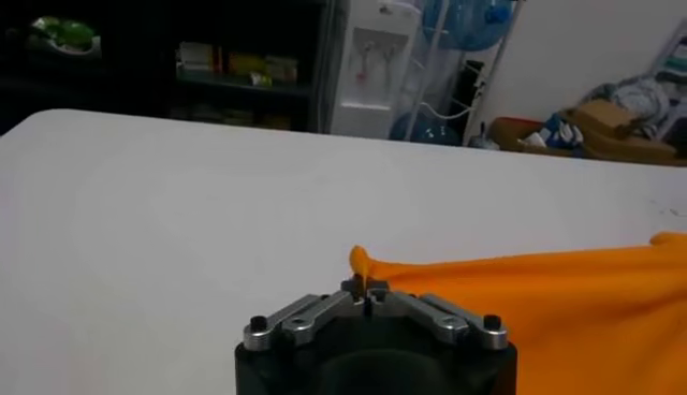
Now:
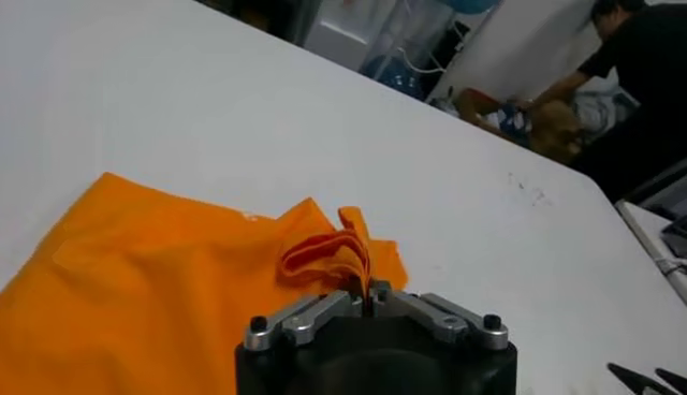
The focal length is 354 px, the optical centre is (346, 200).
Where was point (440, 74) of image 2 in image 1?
[468, 114]
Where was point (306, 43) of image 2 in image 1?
[331, 127]
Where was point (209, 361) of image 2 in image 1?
out of view
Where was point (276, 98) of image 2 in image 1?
[374, 205]
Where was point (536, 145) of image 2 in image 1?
[593, 151]
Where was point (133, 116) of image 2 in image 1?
[237, 293]
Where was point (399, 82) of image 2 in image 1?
[431, 134]
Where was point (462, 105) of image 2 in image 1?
[498, 136]
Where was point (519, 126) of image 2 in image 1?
[567, 138]
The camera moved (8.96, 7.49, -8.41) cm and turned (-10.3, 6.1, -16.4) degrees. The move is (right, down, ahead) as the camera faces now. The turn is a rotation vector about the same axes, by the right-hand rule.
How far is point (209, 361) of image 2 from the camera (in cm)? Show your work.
Same point in image 1: out of view, so can't triangulate
Depth ≈ 25.1 cm
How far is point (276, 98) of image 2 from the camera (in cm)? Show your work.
Same point in image 1: (374, 205)
Lens distortion: small
With the camera's turn undone = (374, 205) rotated by (10.3, -6.1, 16.4) degrees = (343, 144)
Parallax in x = 343 - 276 = 67 px
Pixels from centre = 343 - 346 = -3 px
Depth = (focal length · move right - pixels from centre · move ahead) / parallax = (354 · 8.96 - (-3) · (-8.41)) / 67 = (3171.84 - 25.23) / 67 = 3146.61 / 67 = 47.0 cm
